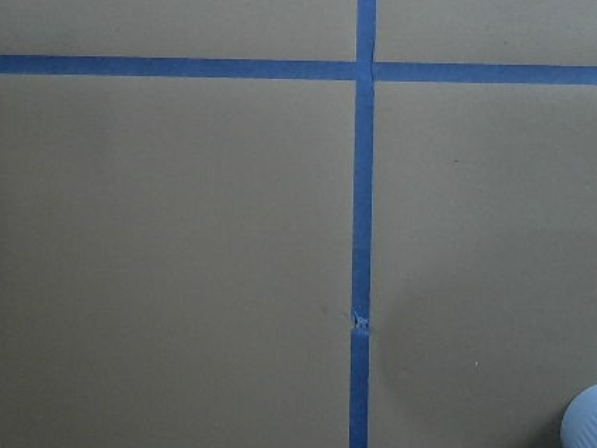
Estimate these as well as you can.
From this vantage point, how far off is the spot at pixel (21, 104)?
35.7 centimetres
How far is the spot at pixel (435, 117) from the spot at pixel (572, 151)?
7.5 centimetres
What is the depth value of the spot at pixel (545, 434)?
35.2 centimetres
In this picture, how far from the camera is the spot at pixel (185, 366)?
36.2 centimetres
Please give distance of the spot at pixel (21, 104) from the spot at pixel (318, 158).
16.1 centimetres
